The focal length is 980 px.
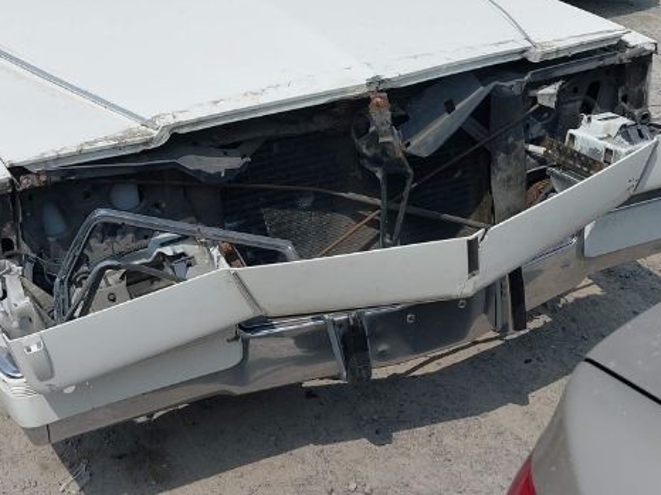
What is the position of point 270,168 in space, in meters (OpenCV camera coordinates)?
(-0.19, -0.25, 3.07)

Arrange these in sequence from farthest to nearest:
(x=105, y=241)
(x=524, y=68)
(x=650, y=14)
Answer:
(x=650, y=14) > (x=524, y=68) > (x=105, y=241)

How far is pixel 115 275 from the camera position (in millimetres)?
2699

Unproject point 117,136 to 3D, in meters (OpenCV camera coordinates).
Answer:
(-0.60, -0.31, 2.71)

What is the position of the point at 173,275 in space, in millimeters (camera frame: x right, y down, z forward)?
(-431, 78, 2681)

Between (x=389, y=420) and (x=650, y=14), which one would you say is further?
(x=650, y=14)

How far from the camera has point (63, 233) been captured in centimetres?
285

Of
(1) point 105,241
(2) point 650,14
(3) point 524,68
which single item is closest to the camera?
(1) point 105,241

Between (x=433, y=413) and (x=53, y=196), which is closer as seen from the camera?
(x=53, y=196)

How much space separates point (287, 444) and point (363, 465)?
27 centimetres

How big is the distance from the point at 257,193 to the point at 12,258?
0.78 meters

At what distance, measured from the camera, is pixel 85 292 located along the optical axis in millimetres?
2549

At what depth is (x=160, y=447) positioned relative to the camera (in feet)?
10.6

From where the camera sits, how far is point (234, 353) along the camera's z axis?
107 inches

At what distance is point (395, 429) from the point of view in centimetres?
328

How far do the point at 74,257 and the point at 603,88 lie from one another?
202 centimetres

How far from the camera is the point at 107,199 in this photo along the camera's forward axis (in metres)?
2.87

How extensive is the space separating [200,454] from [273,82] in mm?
1215

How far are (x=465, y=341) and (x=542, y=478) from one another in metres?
1.54

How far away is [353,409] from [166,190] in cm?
102

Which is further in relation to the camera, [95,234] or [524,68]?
[524,68]

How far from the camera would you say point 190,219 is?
296 cm

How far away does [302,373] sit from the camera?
2.85 meters
